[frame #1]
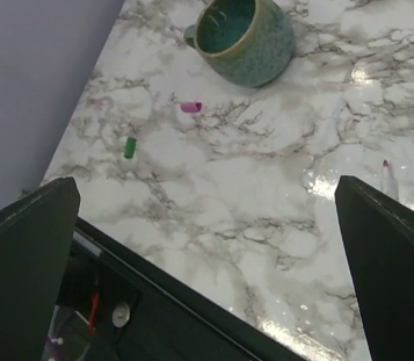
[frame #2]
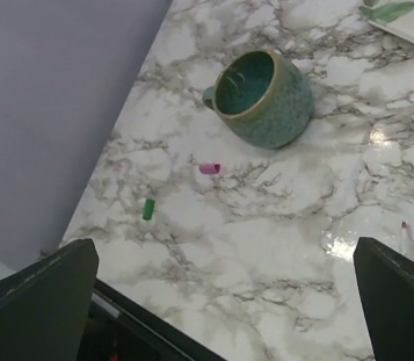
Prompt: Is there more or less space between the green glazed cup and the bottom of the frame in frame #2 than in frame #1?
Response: less

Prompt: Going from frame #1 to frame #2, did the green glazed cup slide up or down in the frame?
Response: down

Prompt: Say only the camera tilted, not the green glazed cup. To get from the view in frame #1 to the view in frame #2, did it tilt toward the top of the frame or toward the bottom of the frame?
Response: toward the top of the frame

